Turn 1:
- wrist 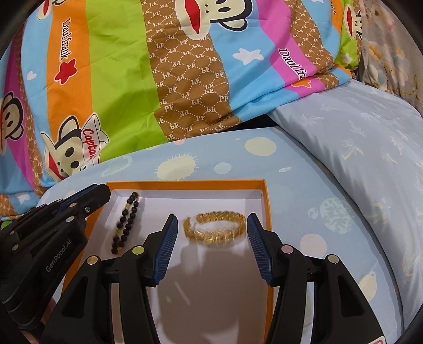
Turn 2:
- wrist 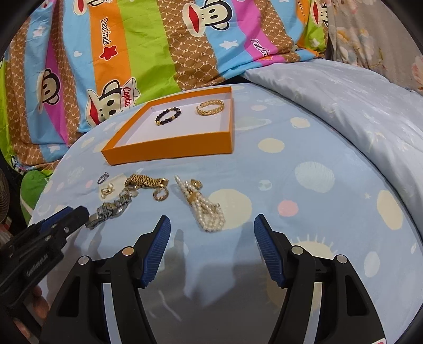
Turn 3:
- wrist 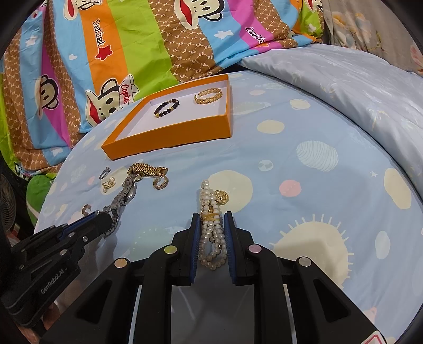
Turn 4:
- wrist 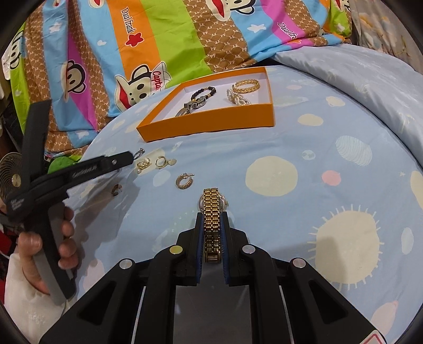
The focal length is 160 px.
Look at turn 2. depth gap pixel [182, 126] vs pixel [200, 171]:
91 mm
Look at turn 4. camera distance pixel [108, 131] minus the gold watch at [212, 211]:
288 mm
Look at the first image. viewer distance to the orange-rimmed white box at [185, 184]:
178 mm
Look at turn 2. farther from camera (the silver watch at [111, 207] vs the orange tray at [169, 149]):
the orange tray
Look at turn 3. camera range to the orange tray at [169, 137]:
198 mm
